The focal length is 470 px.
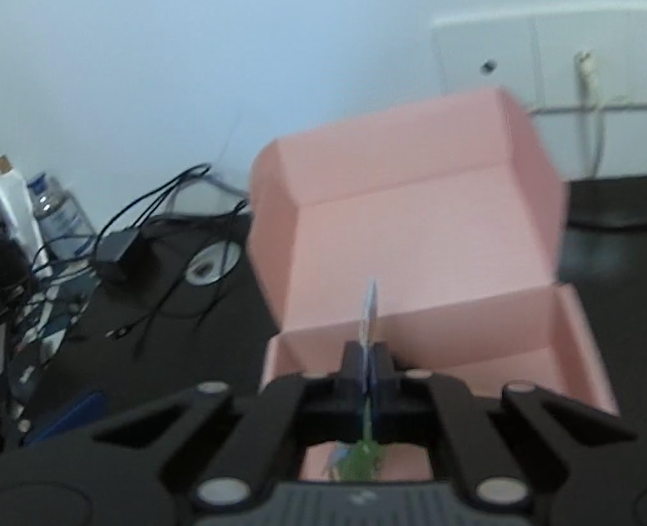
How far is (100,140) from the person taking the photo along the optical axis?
55.1 centimetres

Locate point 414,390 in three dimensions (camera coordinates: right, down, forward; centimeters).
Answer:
(2.0, 2.9, 10.3)

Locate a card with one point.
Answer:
(370, 317)

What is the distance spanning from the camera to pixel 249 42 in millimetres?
416

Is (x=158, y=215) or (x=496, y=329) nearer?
(x=496, y=329)

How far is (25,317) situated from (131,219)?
0.216 metres

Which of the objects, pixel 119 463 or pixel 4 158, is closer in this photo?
pixel 119 463

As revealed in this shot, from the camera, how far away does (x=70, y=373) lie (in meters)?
0.418

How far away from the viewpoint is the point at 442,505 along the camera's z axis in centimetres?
5.1

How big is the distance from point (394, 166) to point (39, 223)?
558 millimetres

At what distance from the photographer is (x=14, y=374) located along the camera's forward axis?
45.1 cm

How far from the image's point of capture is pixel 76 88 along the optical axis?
508 mm

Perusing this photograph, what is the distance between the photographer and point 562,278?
0.318 metres

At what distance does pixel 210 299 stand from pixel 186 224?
15.3 cm

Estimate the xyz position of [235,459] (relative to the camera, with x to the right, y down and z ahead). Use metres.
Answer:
(-0.013, 0.029, 0.064)

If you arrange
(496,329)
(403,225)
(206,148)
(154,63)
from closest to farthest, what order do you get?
(496,329) < (403,225) < (154,63) < (206,148)

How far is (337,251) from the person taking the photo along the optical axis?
32.0 centimetres

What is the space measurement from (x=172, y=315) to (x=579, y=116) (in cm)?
42.2
